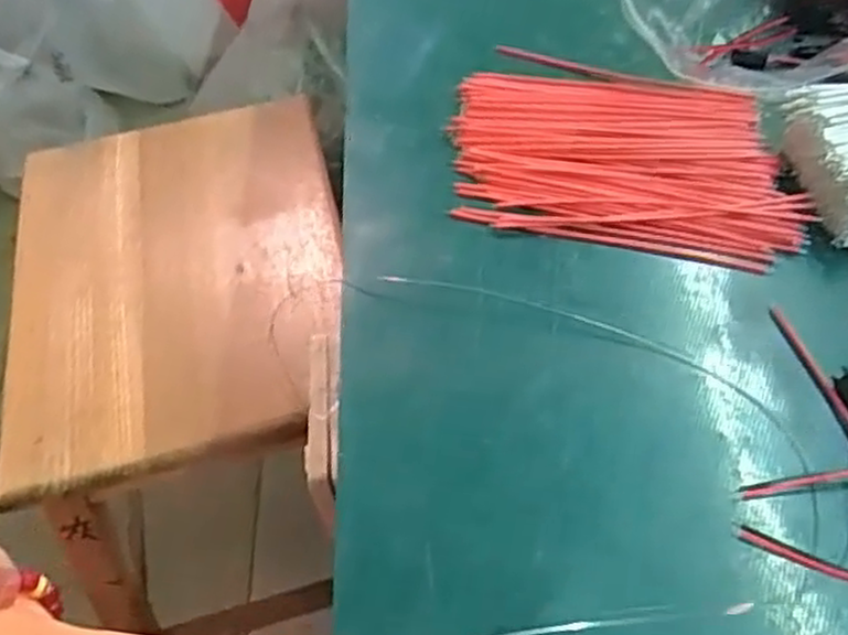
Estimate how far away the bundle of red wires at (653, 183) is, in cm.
41.1
